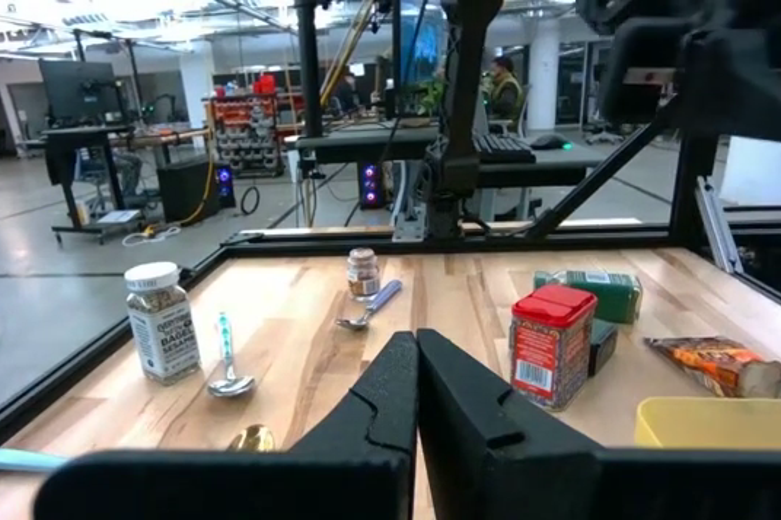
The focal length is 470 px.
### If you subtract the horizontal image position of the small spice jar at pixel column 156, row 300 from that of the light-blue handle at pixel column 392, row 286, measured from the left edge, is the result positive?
Yes

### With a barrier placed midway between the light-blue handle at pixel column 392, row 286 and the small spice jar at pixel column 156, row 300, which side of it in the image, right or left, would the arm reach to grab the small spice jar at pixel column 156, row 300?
Left

